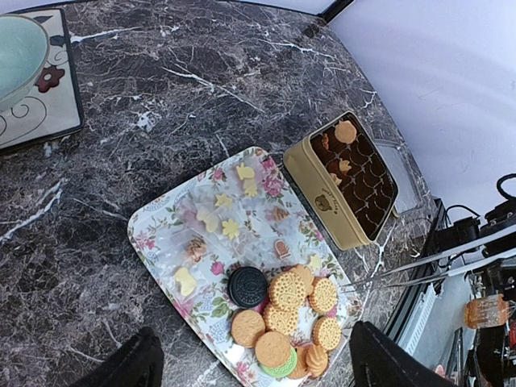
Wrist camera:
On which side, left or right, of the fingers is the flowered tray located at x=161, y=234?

left

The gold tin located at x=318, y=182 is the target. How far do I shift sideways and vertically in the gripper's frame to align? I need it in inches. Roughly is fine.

right by 3 in; down by 2 in

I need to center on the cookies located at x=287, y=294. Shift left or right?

right

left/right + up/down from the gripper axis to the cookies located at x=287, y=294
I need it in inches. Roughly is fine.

right by 1 in; down by 5 in

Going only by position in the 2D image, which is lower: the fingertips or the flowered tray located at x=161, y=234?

the fingertips

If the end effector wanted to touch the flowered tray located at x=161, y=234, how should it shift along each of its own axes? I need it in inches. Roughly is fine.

left by 4 in; down by 2 in; forward by 6 in

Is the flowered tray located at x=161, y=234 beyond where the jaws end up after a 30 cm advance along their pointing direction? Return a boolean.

false

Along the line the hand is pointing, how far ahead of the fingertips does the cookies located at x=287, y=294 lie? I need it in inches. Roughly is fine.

approximately 6 in

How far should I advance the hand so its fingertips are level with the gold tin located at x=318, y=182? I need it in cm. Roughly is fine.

approximately 29 cm

